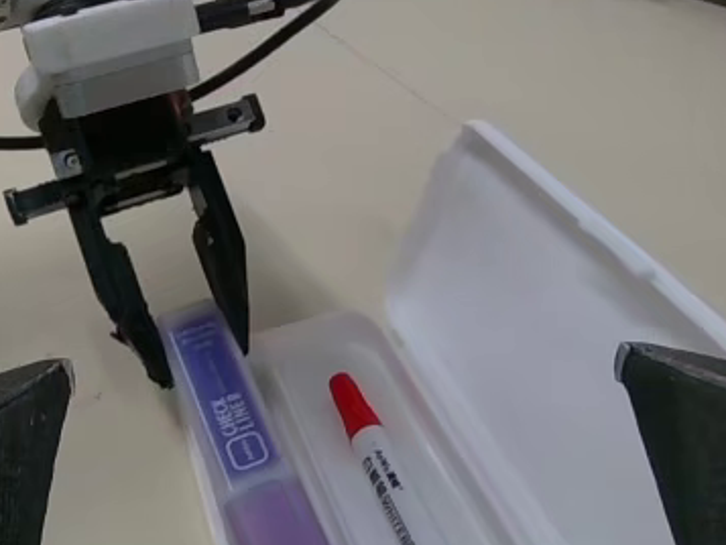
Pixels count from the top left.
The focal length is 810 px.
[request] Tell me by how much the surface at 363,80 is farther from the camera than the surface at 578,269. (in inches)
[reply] approximately 12.5in
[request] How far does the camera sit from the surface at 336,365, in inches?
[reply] approximately 12.6in
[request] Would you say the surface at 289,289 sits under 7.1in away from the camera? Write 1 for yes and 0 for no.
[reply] 0
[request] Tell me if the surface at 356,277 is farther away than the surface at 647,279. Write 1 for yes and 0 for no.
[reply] 1
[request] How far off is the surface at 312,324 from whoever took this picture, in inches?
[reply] approximately 13.2in
